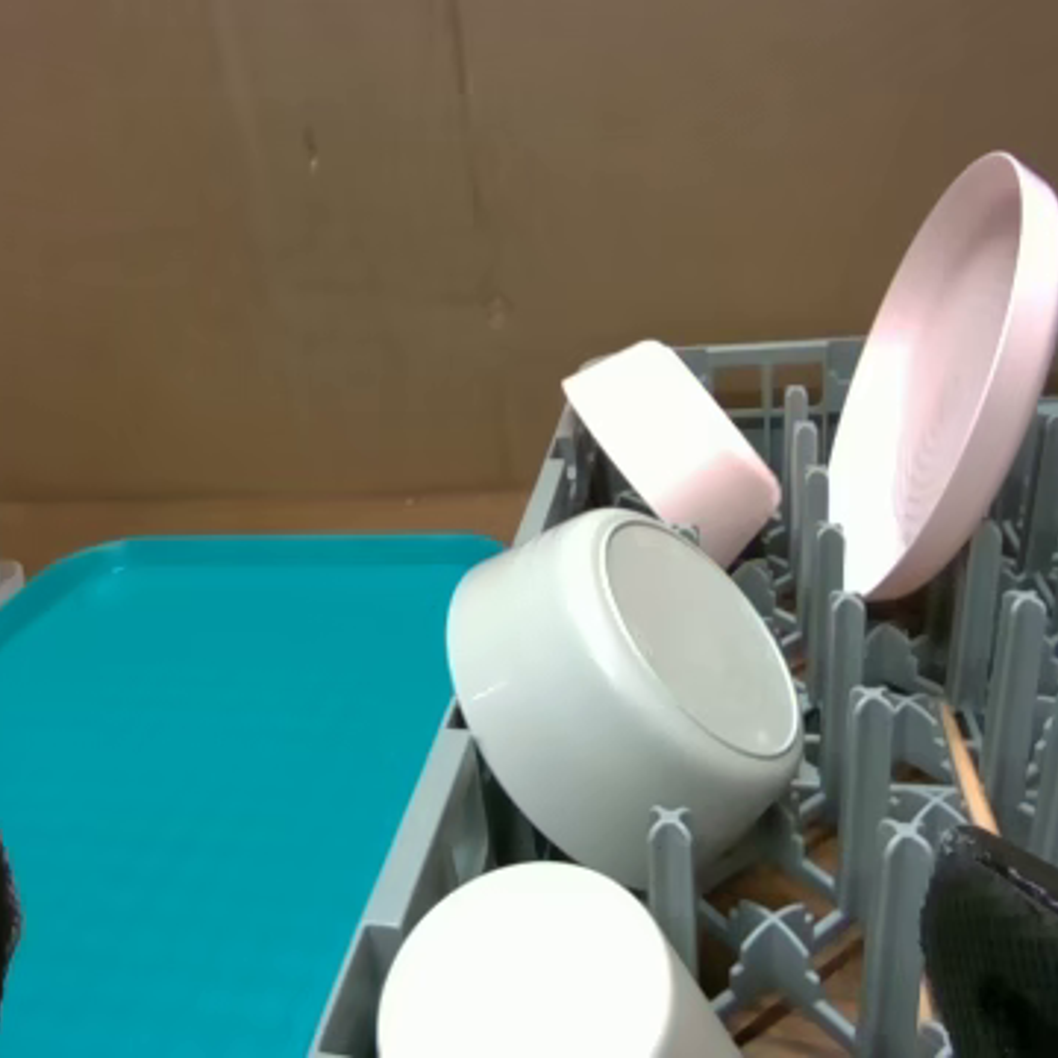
* **farther of the pink bowl @ (680, 451) and the cup @ (612, 650):** The pink bowl.
* **est. length of the pink bowl @ (680, 451):** 4 inches.
* **the pink bowl @ (680, 451) to the cup @ (612, 650) dist:** 7 inches.
